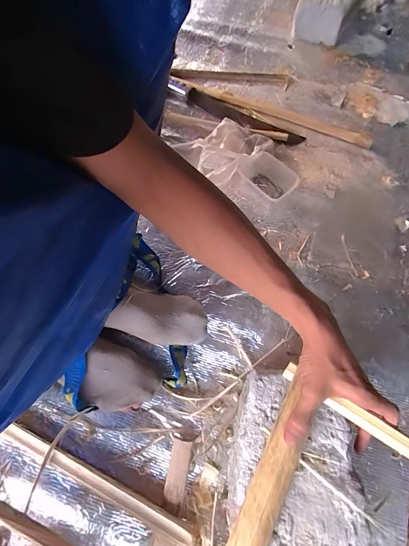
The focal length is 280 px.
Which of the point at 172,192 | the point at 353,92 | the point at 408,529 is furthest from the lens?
the point at 353,92

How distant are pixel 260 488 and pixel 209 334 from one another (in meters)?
0.211

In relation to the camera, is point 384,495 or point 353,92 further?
point 353,92

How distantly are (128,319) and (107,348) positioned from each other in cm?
6.0

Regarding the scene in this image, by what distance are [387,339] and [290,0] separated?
86.4cm

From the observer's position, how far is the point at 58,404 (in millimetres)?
422

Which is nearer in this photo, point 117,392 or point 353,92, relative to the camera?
point 117,392

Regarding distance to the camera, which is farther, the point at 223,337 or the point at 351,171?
the point at 351,171

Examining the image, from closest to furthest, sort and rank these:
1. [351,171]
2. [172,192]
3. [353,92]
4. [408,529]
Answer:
[172,192]
[408,529]
[351,171]
[353,92]

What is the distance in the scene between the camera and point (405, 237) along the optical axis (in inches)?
20.51

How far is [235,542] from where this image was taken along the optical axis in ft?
0.942

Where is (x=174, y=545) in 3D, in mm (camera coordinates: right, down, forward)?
(-38, 348, 356)

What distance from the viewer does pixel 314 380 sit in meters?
0.308

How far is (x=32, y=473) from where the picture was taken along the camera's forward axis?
38.6 cm

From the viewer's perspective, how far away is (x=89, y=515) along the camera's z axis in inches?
14.52

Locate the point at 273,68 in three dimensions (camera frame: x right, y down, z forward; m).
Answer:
(0.167, -0.495, 0.676)

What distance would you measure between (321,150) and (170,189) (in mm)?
475

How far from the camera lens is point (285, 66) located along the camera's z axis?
26.01 inches

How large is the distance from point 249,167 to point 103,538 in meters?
0.638

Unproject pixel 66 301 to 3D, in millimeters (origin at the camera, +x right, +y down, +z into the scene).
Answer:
(-121, 25, 244)

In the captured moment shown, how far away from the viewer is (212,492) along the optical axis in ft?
1.258

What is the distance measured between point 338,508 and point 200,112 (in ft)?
2.365

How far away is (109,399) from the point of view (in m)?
0.403
